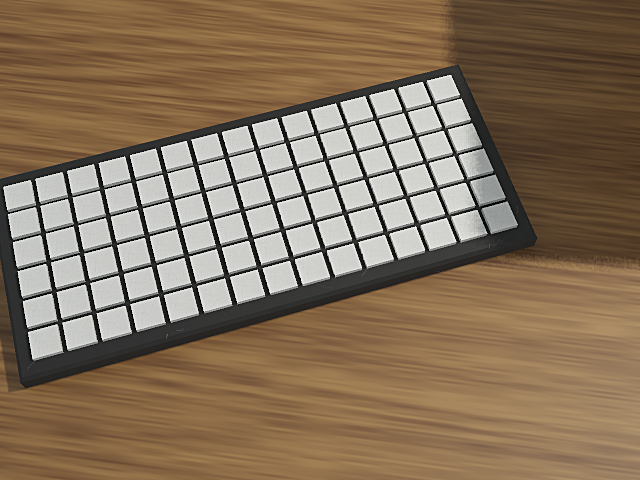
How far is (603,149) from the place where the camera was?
563 mm

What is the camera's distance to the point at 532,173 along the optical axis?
55.5 centimetres

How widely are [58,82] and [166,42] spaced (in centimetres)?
7.5

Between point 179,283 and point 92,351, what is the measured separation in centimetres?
6.0

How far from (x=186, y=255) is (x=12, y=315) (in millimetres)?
101

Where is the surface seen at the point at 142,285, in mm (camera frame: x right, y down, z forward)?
(-100, 26, 503)

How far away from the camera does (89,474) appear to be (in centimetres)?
47.4

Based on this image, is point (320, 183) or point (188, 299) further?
point (320, 183)

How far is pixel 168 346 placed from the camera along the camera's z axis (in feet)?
1.642

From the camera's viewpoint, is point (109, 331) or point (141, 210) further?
point (141, 210)

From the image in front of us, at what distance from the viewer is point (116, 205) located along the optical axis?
526 millimetres

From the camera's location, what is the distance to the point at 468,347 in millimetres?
506

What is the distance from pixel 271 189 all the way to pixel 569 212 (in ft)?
0.593

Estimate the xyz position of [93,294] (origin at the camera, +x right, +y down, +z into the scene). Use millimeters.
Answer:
(-126, 30, 501)

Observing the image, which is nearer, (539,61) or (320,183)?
(320,183)

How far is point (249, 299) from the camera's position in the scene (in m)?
0.501

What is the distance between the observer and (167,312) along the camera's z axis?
0.500 meters

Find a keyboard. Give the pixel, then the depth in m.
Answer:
(250, 222), 0.521 m
